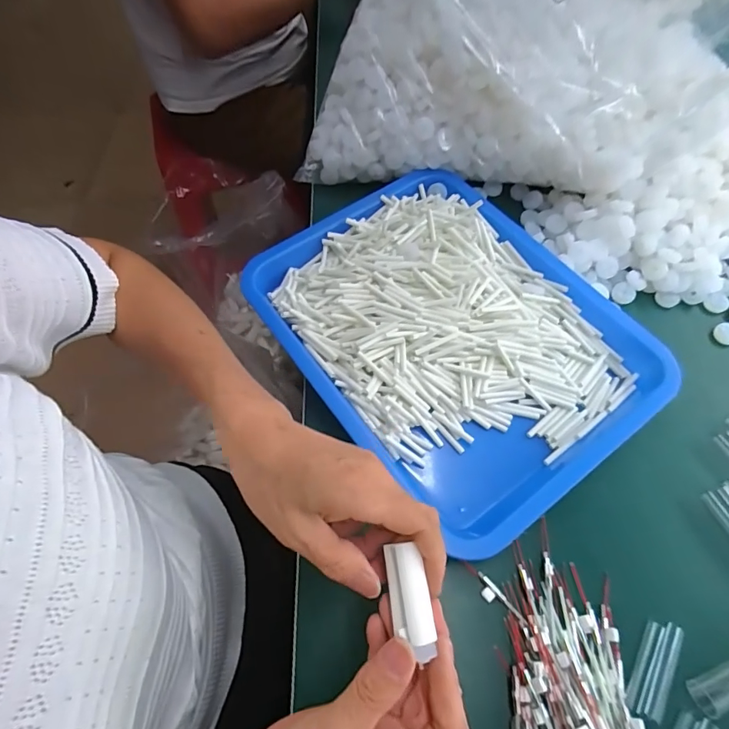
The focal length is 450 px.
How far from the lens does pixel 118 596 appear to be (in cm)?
25.0

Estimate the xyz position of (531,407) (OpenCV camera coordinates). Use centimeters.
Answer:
(14.4, 3.7, 39.0)

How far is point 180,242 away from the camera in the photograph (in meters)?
0.837

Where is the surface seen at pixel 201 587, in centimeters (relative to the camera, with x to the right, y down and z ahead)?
(-13.7, 18.8, 38.0)

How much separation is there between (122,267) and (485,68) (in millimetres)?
368

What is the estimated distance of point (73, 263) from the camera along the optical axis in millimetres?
303

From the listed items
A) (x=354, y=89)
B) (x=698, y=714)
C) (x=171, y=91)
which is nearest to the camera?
(x=698, y=714)

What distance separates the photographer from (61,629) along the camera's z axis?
221 mm

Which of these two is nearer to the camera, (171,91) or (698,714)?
(698,714)

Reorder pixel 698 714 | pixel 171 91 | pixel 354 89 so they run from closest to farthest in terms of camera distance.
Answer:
pixel 698 714 → pixel 354 89 → pixel 171 91

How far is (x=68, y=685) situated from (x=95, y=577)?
0.157ft

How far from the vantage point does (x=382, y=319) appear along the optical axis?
401mm

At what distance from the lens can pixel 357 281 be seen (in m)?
0.420

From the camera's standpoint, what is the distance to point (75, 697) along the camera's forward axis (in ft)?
0.732

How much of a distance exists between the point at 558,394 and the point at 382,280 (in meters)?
0.186

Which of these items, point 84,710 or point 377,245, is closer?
point 84,710

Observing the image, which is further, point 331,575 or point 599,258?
point 599,258

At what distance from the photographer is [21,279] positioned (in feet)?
0.848

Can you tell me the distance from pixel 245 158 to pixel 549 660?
3.017 ft

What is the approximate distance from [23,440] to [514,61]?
0.490 metres

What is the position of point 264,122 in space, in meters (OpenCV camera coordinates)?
(-0.181, -0.440, 0.823)

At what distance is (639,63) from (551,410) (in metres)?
0.359

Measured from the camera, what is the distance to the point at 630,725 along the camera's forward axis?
0.281 meters
